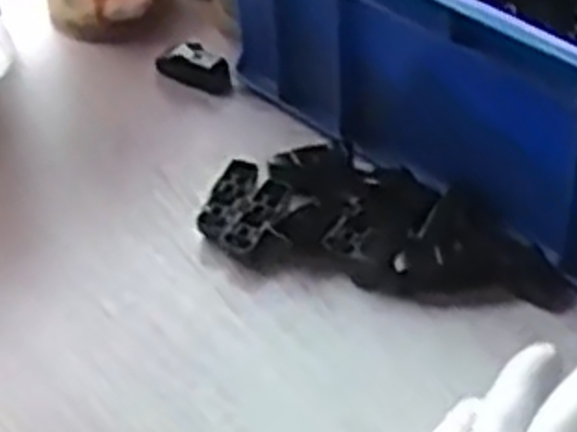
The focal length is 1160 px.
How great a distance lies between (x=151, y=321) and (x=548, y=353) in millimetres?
181

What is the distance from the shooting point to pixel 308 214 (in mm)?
577

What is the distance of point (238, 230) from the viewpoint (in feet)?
1.868

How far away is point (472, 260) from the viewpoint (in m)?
0.551

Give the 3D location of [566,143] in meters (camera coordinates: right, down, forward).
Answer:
(0.123, -0.032, 0.513)

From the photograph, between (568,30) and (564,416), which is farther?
(568,30)

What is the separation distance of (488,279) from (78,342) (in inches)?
7.65

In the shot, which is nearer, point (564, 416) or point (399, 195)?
point (564, 416)

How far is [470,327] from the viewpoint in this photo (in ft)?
1.730

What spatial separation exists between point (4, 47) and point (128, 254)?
0.200 m

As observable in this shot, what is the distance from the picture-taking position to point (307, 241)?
1.857 feet

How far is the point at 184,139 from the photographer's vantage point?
65.4 centimetres

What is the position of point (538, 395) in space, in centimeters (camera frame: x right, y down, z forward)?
(9.6, 6.9, 44.4)

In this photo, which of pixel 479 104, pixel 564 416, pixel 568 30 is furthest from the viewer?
pixel 568 30

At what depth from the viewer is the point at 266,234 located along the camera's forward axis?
570mm

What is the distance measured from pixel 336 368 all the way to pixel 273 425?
0.132 ft

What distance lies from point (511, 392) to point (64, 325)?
0.213 meters

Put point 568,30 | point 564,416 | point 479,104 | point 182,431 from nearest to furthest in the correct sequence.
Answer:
1. point 564,416
2. point 182,431
3. point 479,104
4. point 568,30

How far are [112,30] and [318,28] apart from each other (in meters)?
0.157

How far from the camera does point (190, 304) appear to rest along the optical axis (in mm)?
545

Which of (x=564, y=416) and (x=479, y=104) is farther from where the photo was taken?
(x=479, y=104)

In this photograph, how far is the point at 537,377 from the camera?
1.497ft

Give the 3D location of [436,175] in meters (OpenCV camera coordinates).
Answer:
(0.077, -0.021, 0.601)
